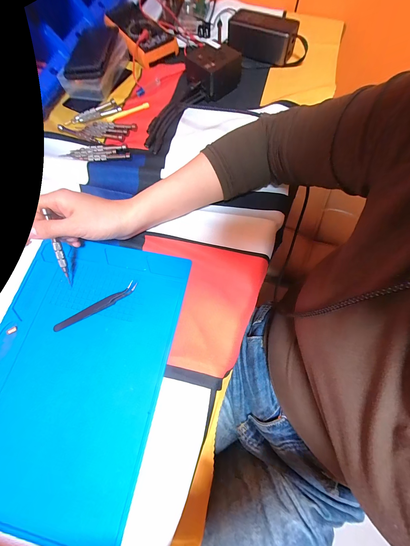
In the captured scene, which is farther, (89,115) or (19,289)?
(89,115)

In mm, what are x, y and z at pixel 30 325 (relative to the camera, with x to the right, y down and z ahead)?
(-227, 69, 284)

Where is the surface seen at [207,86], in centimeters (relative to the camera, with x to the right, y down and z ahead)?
(0.5, -34.1, 39.9)

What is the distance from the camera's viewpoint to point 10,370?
10.52 inches

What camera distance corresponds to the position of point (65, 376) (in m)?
0.26

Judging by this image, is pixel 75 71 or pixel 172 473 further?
pixel 75 71

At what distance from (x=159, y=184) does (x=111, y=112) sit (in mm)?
252

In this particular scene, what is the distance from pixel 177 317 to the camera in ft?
0.92

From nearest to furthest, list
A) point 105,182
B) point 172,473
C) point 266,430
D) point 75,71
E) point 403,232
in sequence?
point 403,232
point 172,473
point 266,430
point 105,182
point 75,71

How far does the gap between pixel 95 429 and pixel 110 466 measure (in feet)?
0.13

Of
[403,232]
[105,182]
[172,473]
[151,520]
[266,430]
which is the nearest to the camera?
[403,232]

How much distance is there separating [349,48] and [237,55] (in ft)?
1.20

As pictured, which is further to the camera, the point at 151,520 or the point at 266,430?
the point at 266,430

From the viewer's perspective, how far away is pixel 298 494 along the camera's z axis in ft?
1.03

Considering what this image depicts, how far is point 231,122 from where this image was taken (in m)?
0.39

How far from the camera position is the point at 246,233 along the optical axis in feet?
1.03

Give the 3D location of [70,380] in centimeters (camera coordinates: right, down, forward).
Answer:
(-16.1, 12.9, 26.0)

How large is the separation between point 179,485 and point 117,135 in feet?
1.75

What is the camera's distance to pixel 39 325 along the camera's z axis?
283 millimetres

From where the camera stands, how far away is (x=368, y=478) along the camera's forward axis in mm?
163

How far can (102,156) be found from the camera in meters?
0.38

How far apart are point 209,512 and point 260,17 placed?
0.86 metres

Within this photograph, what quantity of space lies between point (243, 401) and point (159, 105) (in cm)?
55.7
